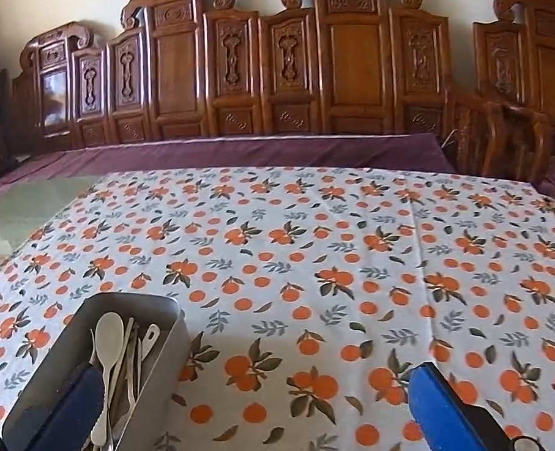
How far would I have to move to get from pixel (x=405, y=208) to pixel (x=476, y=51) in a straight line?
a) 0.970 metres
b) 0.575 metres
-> a
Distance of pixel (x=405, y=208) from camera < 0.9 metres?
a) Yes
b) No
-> a
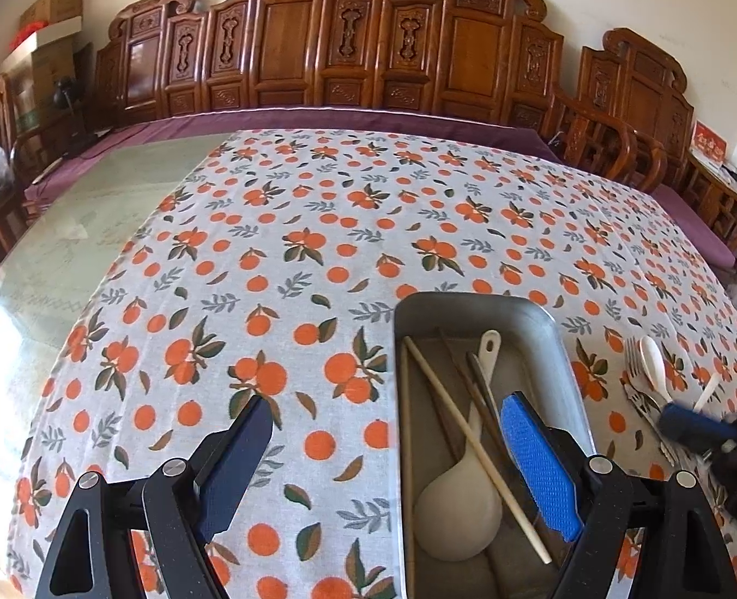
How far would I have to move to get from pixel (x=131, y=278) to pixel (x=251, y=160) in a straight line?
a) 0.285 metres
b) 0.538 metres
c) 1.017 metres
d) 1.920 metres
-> a
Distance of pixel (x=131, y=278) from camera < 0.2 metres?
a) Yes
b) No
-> b
